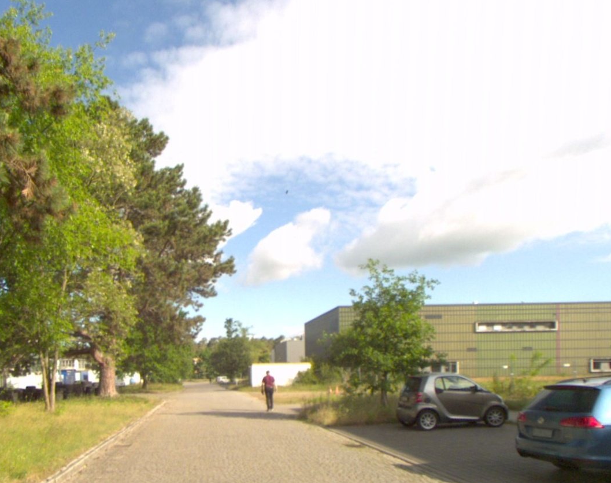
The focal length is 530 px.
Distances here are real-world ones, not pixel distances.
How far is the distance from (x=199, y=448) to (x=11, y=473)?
5626mm

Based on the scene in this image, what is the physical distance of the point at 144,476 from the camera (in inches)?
311

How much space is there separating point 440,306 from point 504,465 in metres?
66.1

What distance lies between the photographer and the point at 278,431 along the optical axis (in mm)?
14906

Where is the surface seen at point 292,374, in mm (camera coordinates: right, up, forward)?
(-1443, -13607, 54507)

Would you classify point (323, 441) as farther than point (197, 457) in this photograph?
Yes

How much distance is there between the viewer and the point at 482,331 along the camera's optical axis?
74.7m

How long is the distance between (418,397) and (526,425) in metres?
6.44

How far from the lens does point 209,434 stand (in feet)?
45.9

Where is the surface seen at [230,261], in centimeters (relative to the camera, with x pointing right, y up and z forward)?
(-453, -112, 3166)

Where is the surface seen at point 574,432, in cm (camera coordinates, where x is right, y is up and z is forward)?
(358, -260, 752)

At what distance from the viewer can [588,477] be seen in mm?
7151

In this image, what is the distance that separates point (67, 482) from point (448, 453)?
786 centimetres

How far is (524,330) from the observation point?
7568 cm

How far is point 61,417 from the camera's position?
52.1 feet

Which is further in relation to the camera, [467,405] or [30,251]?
[467,405]

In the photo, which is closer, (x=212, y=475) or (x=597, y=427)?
(x=597, y=427)

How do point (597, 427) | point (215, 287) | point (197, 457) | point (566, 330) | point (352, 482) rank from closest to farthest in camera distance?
point (597, 427), point (352, 482), point (197, 457), point (215, 287), point (566, 330)

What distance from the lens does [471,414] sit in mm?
14661

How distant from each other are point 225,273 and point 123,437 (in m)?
17.2

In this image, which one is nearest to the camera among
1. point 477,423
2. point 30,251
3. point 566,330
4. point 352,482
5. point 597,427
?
point 30,251

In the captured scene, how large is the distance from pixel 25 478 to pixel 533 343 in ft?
254

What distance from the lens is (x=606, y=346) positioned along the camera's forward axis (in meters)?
77.3
